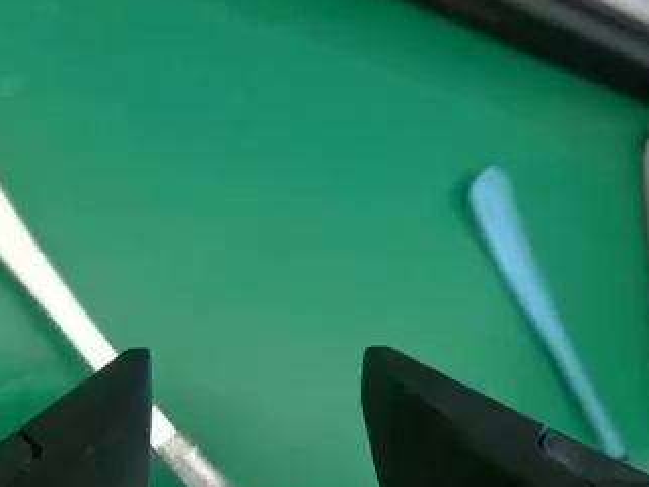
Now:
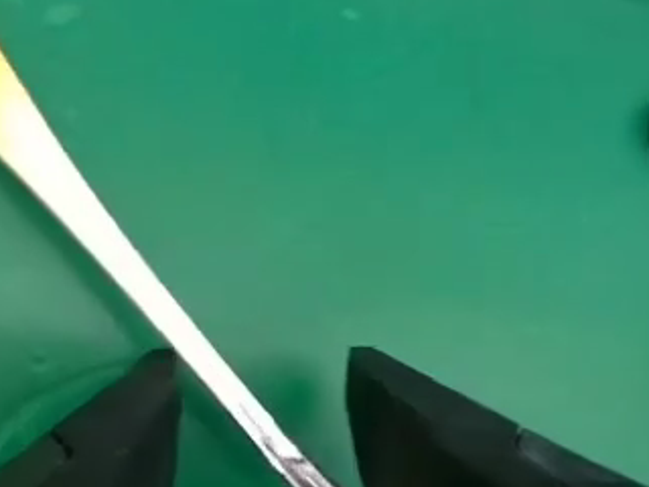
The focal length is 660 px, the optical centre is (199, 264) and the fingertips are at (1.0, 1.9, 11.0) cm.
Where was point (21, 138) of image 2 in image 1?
out of view
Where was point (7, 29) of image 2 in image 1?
out of view
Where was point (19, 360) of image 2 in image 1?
out of view
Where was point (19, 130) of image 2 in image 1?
out of view
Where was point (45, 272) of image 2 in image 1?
out of view
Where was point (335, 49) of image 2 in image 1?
[222, 121]
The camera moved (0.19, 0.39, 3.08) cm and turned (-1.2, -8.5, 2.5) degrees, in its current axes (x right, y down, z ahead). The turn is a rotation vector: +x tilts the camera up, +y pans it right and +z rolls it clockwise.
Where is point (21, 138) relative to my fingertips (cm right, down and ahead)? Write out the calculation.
Same point in image 1: out of view, so can't triangulate
Estimated depth ≈ 10.1 cm
Right of the camera = (x - centre x) * depth / focal length = (21 - 199) * 10.1 / 660 = -2.7 cm
Down from the camera = (y - centre y) * depth / focal length = (138 - 264) * 10.1 / 660 = -1.9 cm
Offset = (right, down, depth) - fingertips = (-2.7, -1.9, 10.1) - (1.0, 1.9, 11.0) = (-3.7, -3.8, -0.9) cm
Between the fingers? no
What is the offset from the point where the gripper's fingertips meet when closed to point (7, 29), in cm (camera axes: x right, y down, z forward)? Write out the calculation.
Same point in image 1: out of view, so can't triangulate
Estimated depth ≈ 11.1 cm
Right of the camera = (x - centre x) * depth / focal length = (7 - 199) * 11.1 / 660 = -3.2 cm
Down from the camera = (y - centre y) * depth / focal length = (29 - 264) * 11.1 / 660 = -4.0 cm
Offset = (right, down, depth) - fingertips = (-3.2, -4.0, 11.1) - (1.0, 1.9, 11.0) = (-4.2, -5.9, 0.1) cm
Between the fingers? no
